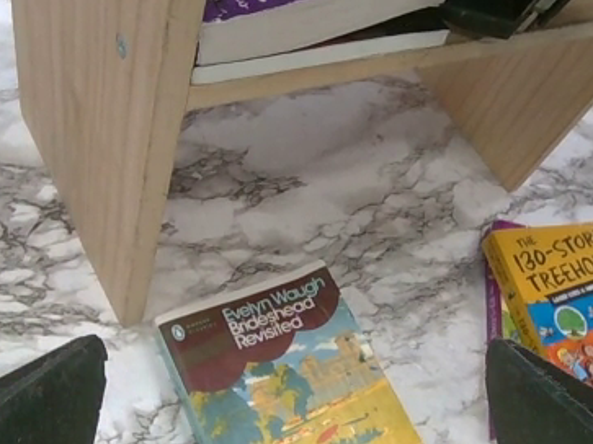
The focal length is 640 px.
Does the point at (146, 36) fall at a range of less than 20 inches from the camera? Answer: Yes
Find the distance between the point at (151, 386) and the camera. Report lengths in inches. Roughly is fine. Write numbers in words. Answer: Sixteen inches
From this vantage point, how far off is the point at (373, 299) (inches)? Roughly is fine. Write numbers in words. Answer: Twenty inches
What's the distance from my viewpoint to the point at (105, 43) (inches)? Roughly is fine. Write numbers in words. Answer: Eleven inches
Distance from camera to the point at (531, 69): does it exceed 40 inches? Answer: No
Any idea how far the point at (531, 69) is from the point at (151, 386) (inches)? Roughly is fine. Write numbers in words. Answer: Sixteen inches
